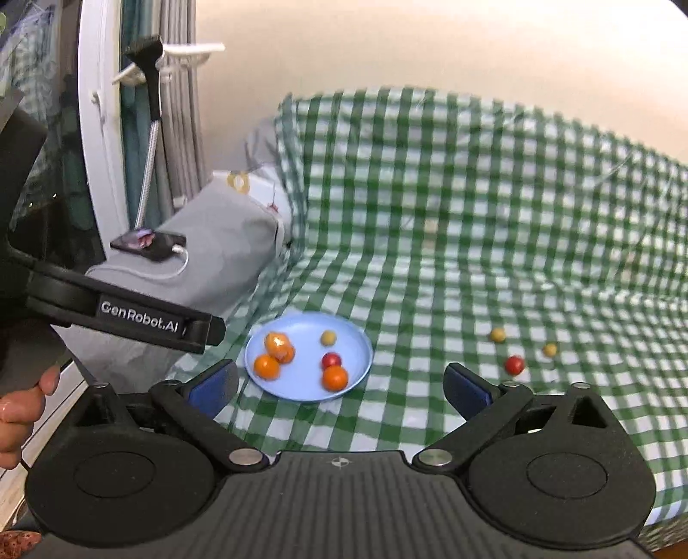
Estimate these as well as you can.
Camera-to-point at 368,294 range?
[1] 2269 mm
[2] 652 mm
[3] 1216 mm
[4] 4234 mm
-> [2] 652 mm
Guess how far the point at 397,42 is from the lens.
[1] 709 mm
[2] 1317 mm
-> [1] 709 mm
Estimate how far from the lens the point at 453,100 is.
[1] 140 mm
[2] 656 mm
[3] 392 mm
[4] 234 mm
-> [2] 656 mm
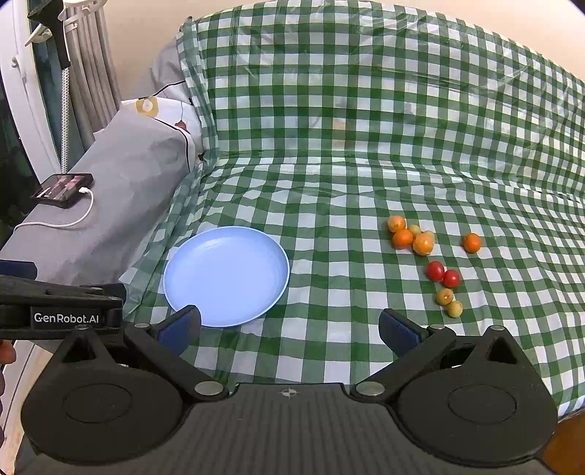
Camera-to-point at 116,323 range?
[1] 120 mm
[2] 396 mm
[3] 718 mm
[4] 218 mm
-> [1] 120 mm
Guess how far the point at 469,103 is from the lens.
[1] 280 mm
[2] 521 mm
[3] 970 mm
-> [2] 521 mm
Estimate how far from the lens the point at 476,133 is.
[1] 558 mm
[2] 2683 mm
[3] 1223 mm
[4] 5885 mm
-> [1] 558 mm
